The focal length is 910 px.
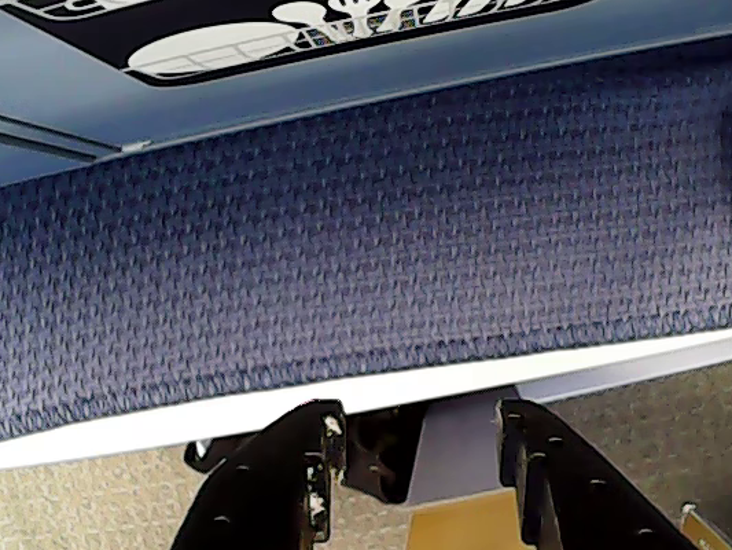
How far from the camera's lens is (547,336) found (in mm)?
232

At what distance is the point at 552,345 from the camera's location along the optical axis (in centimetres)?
23.2

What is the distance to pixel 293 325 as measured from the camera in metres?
0.24

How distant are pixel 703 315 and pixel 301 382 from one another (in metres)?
0.11

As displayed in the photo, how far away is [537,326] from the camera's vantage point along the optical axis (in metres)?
0.23

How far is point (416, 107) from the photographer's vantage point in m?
0.23

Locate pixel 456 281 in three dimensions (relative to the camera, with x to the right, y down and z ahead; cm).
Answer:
(2.3, 0.2, 23.1)

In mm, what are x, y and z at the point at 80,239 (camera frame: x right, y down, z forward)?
(-76, -9, 239)

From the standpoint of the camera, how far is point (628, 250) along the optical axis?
22.7cm

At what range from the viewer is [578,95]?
0.727ft

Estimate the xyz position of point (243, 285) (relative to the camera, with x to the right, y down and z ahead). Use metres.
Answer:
(-0.032, 0.003, 0.236)

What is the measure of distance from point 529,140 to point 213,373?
103 mm

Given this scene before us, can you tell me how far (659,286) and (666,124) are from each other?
42 millimetres

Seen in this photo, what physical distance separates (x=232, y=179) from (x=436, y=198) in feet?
0.17

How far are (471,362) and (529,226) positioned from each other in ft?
0.13

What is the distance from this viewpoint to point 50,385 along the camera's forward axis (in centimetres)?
24.7

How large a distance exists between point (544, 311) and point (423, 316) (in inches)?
1.23

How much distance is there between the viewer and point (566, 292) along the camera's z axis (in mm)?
229
